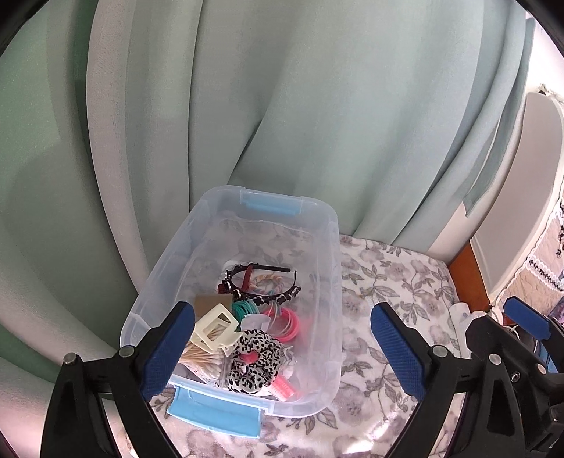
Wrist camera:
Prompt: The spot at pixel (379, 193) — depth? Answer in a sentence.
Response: It's 16.7 inches away.

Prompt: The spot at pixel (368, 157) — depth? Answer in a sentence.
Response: It's 15.4 inches away.

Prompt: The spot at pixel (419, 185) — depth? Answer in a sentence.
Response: It's 15.0 inches away.

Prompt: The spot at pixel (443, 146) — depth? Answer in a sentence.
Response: It's 12.3 inches away.

